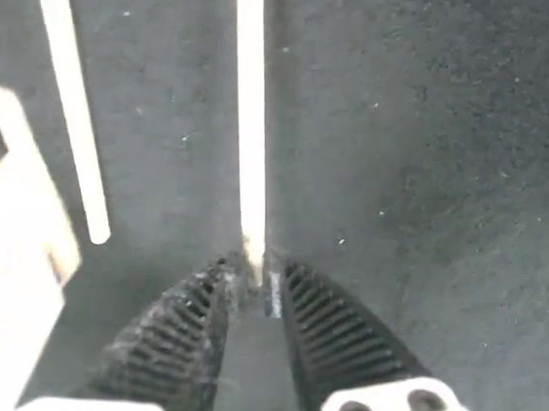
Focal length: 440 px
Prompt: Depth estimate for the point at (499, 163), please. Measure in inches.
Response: The point at (499, 163) appears at a camera distance of 6.3 inches.

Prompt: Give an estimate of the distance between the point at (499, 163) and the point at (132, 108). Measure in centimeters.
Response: Straight-line distance, the point at (499, 163) to the point at (132, 108): 13.0 centimeters.

